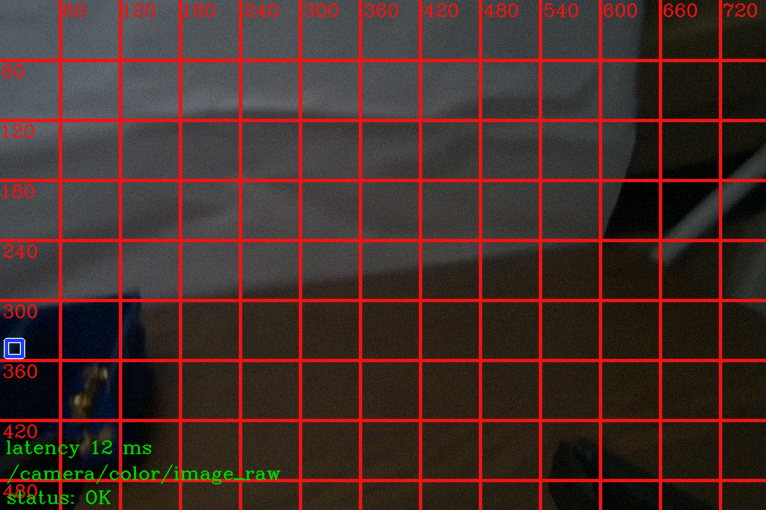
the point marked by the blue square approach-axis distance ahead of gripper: 26.0 centimetres
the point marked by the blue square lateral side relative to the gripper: Left
